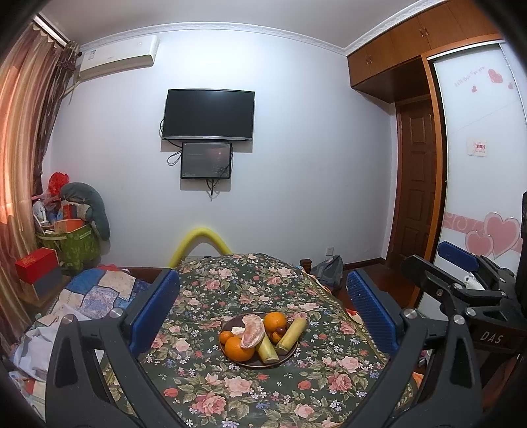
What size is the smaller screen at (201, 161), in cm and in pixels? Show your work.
Physical size: about 39.7 cm
Edge pixels: (180, 161), (232, 161)
Apparent size = 232 - 180 = 52 px
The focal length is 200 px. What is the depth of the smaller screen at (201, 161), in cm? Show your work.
Depth = focal length * physical size / apparent size = 200 * 39.7 / 52 = 152.7 cm
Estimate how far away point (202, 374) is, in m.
0.308
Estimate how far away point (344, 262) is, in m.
2.094
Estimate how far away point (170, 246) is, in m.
1.573
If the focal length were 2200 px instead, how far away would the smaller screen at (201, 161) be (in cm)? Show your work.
Depth = focal length * physical size / apparent size = 2200 * 39.7 / 52 = 1679.6 cm
